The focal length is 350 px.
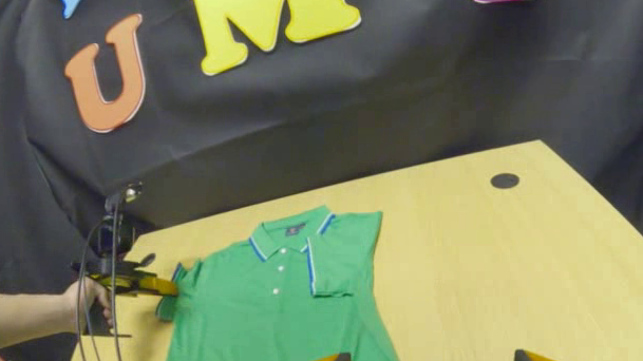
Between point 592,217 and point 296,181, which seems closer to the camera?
point 592,217

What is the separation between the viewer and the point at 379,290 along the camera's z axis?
0.43 m

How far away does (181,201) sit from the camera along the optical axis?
863mm

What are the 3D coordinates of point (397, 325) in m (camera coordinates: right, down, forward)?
(0.083, 0.198, 0.364)

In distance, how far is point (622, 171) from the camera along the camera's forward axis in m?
0.59

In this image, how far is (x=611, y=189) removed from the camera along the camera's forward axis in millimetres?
620

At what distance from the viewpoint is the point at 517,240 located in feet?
1.33

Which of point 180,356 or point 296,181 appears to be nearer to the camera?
point 180,356

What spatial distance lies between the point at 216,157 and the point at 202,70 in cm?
23.3

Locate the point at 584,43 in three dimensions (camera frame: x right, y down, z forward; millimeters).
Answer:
(497, -347, 481)

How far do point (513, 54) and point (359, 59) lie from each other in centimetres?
30.5

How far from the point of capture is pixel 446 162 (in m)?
0.69

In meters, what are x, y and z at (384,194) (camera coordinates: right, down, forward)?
(0.125, 0.032, 0.660)

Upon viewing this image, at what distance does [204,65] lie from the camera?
2.231 ft

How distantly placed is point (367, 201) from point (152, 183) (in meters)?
0.59

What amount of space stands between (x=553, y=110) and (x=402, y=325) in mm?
588

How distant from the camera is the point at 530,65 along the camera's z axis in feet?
1.79

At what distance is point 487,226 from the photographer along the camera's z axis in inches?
18.12

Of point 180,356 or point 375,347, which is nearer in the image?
point 375,347

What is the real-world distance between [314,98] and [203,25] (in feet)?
1.08

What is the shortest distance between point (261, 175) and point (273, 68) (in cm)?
28.2
